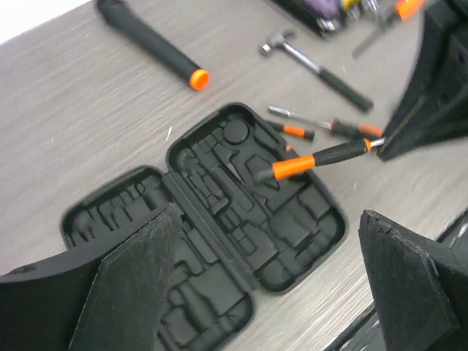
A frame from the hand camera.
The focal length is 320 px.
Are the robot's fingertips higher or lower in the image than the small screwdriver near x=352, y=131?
Lower.
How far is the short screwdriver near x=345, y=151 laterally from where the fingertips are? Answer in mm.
Right: 57 mm.
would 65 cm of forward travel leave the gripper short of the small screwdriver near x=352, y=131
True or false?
False.
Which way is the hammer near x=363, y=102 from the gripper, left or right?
Right.
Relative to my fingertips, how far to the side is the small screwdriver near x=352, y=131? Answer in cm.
Right: 11.8 cm.
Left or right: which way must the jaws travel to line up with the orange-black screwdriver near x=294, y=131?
Right.
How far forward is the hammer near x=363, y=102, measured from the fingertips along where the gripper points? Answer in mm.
330 mm.
